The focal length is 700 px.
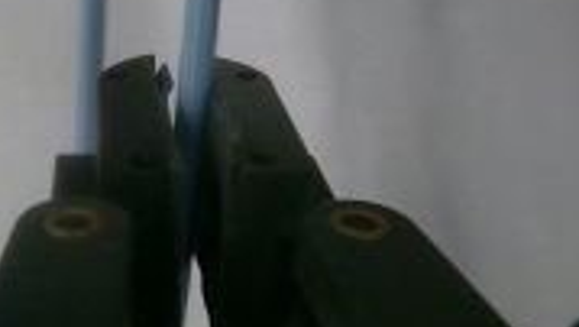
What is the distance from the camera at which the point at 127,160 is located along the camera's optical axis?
3.49 inches

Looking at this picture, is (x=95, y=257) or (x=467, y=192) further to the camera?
(x=467, y=192)

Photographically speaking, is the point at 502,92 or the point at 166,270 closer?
the point at 166,270

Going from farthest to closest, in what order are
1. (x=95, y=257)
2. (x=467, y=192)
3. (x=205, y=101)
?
(x=467, y=192), (x=205, y=101), (x=95, y=257)

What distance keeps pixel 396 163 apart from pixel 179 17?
64mm

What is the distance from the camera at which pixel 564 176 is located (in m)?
0.15

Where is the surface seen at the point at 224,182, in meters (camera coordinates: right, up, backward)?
(-0.008, -0.002, -0.089)

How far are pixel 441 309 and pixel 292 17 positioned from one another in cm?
11.1

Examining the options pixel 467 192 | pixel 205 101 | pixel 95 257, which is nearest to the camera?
pixel 95 257

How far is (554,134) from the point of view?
0.504 ft

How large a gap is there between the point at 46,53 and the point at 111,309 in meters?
0.14

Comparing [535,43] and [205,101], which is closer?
[205,101]

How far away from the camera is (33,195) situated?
0.17 meters

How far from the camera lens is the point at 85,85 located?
17.7 cm

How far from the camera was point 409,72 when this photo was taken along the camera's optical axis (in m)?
0.16

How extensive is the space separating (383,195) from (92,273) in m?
0.10

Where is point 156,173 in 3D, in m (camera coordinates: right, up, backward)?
(-0.017, -0.001, -0.086)

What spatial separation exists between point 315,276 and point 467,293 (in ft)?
0.05

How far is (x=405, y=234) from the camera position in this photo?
0.267 ft

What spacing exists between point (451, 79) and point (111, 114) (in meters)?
0.08

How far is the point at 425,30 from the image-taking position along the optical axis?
0.16 metres

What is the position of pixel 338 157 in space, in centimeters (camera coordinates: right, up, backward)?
(1.0, 0.1, -16.1)

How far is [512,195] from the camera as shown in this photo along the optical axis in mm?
153
